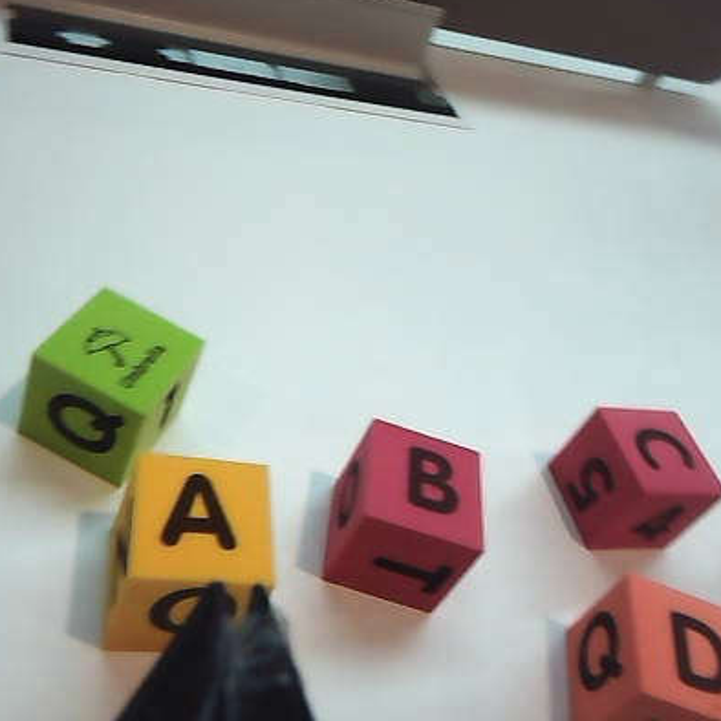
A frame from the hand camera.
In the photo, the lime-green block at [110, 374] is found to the left of the gripper.
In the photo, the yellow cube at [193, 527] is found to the left of the gripper.
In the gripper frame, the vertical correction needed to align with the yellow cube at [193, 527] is 13.5 cm down.
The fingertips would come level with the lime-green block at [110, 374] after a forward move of 20.5 cm.
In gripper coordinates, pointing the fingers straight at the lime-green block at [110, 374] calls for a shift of 7.4 cm to the left and 11.1 cm down.
